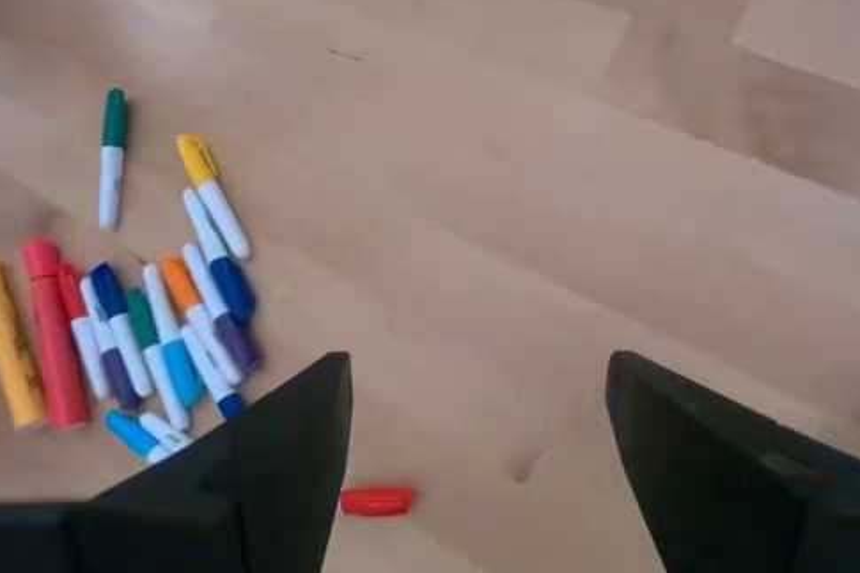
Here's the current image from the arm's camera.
**Someone sees this photo reflected in a mirror. Which half, left or right, should they look at to find the blue cap at (107,284)?
a) left b) right**
b)

**Turn this picture through a half turn: is the smooth white dry-erase marker at (201,167) then on the left or right of it?
a) left b) right**
b)

**If the gripper is at the image centre, which way, left or right, must it move in the image to reach the smooth white dry-erase marker at (201,167)?
a) left b) right**
a)

**Viewing this photo on a small screen that starts at the top and scrolls down, which of the teal marker at (114,133) or the blue cap at (107,284) comes into view first?
a) the blue cap b) the teal marker**
b)

**Scanning this image right to left, as in Arabic, would you reach the green-capped marker at (142,323) before or after the centre?
a) after b) before**
a)

